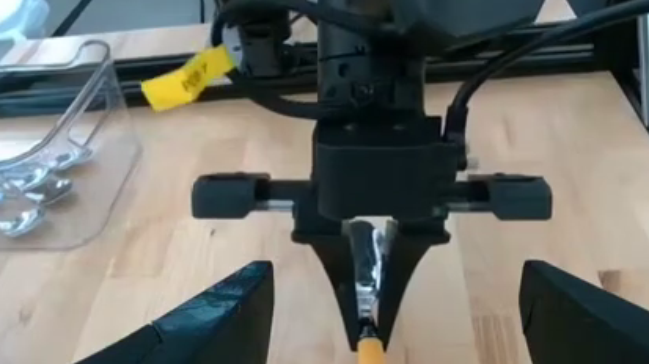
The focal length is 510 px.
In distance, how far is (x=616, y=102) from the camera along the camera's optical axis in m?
0.480

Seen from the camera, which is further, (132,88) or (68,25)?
(68,25)

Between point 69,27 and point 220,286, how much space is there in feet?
9.880

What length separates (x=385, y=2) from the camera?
0.650 ft

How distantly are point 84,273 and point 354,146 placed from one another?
306 millimetres

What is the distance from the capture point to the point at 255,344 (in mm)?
90

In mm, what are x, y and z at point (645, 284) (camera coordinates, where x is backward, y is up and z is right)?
(-338, -71, 222)

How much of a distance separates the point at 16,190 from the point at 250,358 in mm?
489

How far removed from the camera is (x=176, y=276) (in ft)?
1.307

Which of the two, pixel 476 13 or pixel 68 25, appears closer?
pixel 476 13

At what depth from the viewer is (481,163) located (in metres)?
0.444

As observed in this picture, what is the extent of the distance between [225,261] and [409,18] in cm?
27.6

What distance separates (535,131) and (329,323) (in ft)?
0.883

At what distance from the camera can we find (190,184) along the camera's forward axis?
1.560 ft

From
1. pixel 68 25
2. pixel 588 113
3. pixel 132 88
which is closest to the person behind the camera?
pixel 588 113

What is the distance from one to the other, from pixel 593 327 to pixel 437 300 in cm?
28.5

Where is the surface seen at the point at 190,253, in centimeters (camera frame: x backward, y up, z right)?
(-41.4, -5.8, -10.7)

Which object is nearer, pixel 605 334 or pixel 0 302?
pixel 605 334

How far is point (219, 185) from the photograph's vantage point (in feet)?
0.827

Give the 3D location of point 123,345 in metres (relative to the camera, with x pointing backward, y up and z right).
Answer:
(-0.068, -0.022, -0.027)

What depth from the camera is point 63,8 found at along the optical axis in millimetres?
2851

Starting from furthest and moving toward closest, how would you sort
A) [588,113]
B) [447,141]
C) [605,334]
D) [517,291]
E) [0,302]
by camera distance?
[588,113]
[0,302]
[517,291]
[447,141]
[605,334]

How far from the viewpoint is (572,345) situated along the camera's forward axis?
0.083 m
